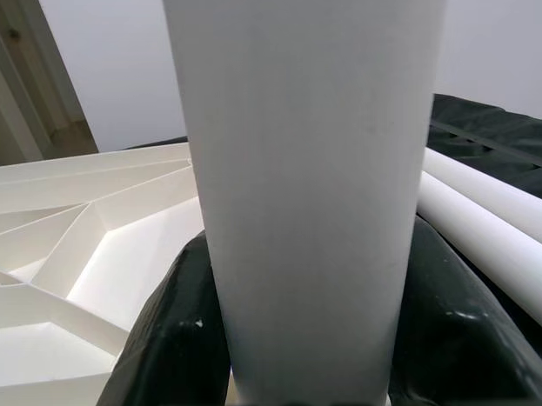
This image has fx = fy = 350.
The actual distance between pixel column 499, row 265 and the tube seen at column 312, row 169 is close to 16.8 cm.
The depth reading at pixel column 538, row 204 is 20.0 cm.
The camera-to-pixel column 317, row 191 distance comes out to 5.1 cm.
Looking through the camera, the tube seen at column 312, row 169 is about 5.1 cm away.
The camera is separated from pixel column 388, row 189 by 5.3 cm.
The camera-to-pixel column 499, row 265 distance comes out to 17.4 cm.
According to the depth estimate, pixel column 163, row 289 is 6.4 cm from the camera.
